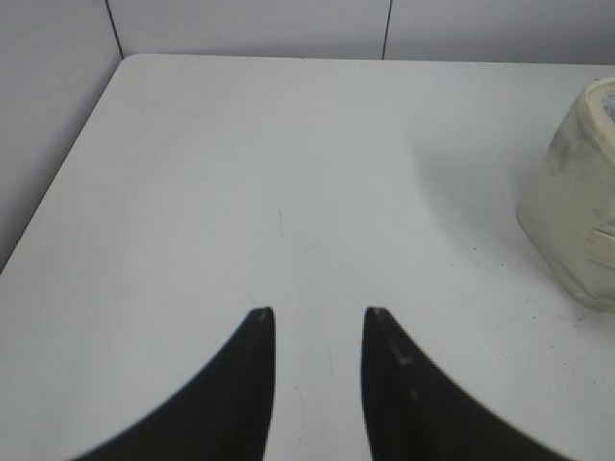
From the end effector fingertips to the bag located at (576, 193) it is 0.34 m.
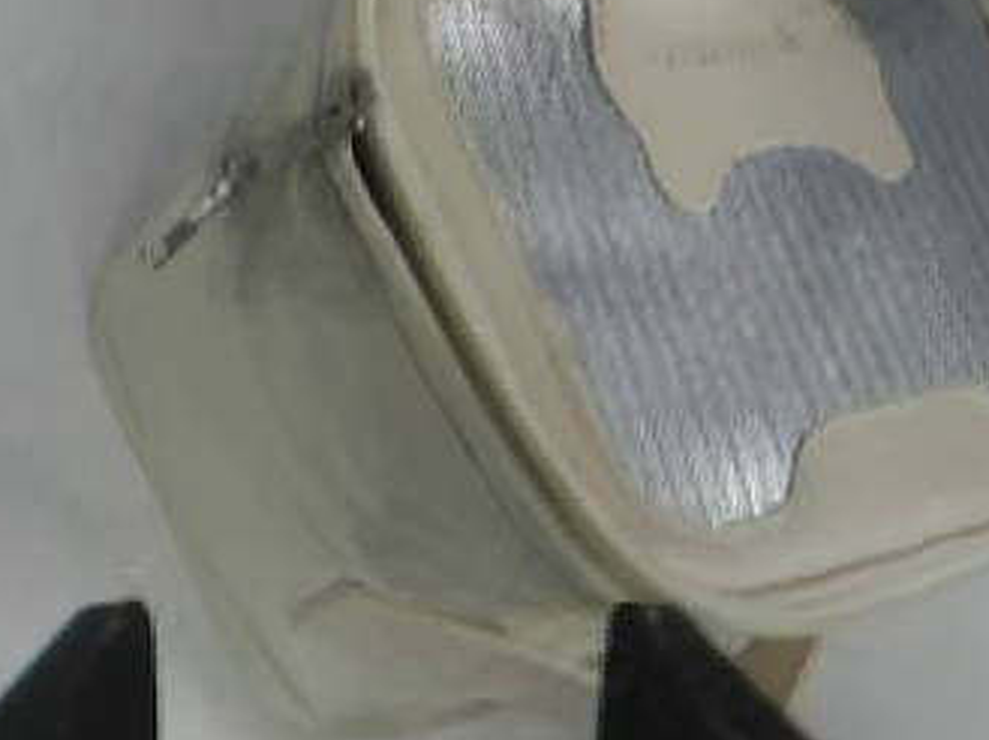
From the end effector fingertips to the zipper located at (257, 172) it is 0.17 m.
